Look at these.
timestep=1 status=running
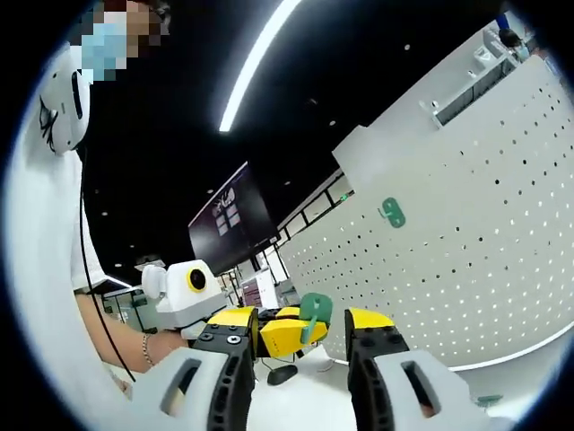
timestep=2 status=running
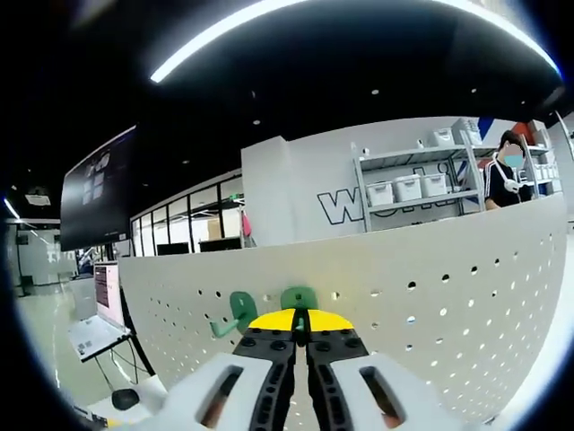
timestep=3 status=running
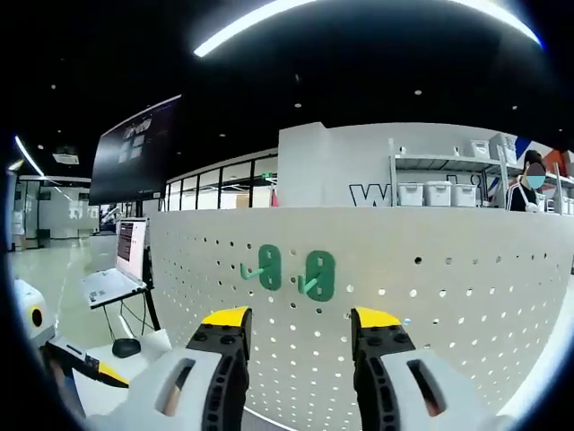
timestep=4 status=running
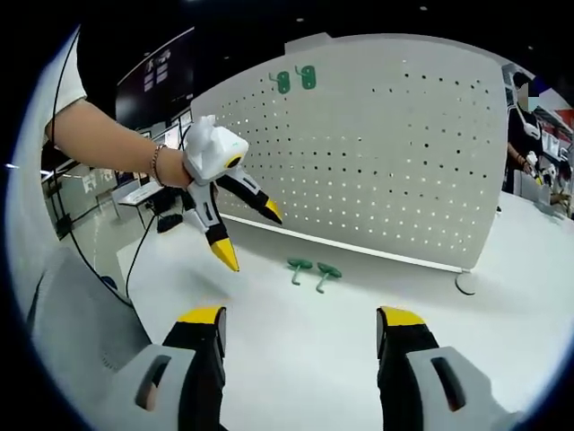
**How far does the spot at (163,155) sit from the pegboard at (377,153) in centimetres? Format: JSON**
{"answer_cm": 32.4}

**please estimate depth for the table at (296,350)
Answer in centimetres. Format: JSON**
{"answer_cm": 18.7}

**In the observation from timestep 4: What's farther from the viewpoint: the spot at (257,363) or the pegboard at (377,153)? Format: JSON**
{"answer": "pegboard at (377,153)"}

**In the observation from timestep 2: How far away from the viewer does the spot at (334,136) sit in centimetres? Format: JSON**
{"answer_cm": 258.5}

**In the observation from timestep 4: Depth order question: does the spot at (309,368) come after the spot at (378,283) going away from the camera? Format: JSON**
{"answer": false}

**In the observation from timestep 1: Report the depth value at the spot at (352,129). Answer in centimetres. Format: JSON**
{"answer_cm": 284.1}

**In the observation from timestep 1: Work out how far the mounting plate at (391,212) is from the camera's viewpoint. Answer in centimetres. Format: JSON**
{"answer_cm": 25.1}

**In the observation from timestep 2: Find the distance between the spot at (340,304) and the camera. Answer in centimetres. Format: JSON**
{"answer_cm": 11.7}

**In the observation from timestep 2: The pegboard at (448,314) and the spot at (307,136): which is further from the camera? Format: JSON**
{"answer": "spot at (307,136)"}

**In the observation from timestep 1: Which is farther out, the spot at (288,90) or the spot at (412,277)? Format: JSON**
{"answer": "spot at (288,90)"}

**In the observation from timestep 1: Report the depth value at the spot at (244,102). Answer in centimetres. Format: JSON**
{"answer_cm": 189.7}

